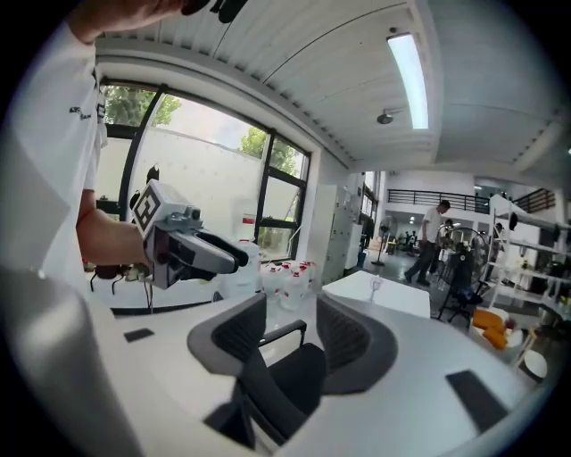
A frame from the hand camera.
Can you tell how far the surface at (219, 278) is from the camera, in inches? About 53.0 in from the camera.
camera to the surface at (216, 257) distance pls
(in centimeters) Roughly 15.1 cm from the viewpoint.
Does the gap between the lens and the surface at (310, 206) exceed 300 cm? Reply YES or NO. NO
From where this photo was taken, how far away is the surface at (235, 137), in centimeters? 162.6 cm, roughly.
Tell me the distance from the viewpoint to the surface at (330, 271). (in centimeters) It's 229.7 cm away.
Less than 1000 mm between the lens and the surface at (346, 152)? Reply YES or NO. NO
